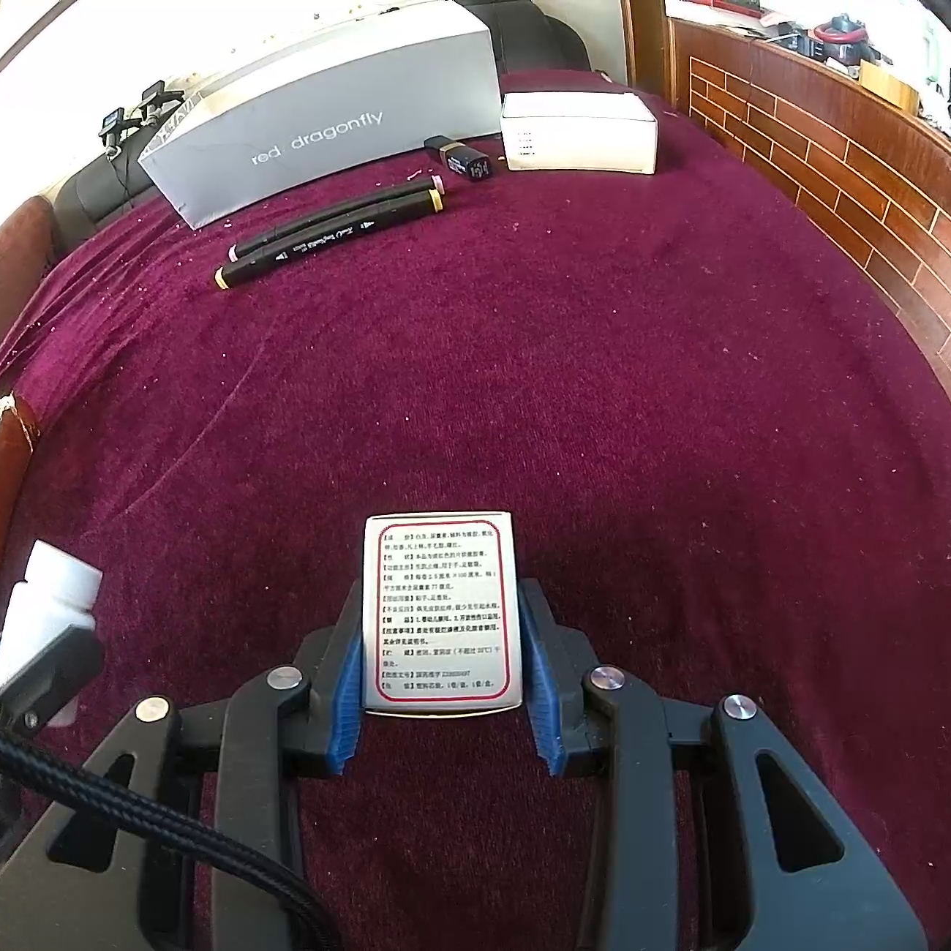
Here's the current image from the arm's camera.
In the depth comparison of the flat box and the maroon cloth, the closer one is the flat box.
